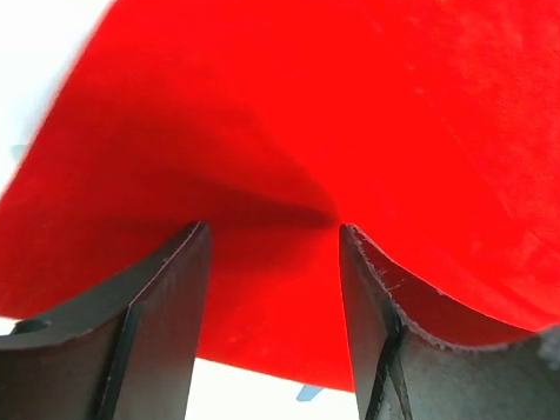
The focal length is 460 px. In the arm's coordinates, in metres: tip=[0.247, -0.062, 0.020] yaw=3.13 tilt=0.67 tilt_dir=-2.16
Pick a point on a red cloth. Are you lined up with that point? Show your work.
Red cloth: at (417, 57)
Spot straight below the gripper: (260, 219)
Offset right in the picture ≈ 0.061 m
Offset up in the picture ≈ 0.054 m
Picture right, in the arm's axes = (cos(yaw), sin(yaw)) = (cos(3.13), sin(3.13)) = (-1.000, 0.012)
Picture up, in the arm's axes = (-sin(yaw), cos(yaw)) = (-0.012, -1.000)
Move = offset right × picture right + offset up × picture up = 0.061 × (-1.000, 0.012) + 0.054 × (-0.012, -1.000) = (-0.062, -0.053) m
Goal = tip + move = (0.247, -0.062) + (-0.062, -0.053) = (0.185, -0.115) m
Length of the move = √((-0.062)² + (-0.053)²) = 0.082 m
Lined up (within 0.02 m)? 0.082 ≥ 0.02, so no
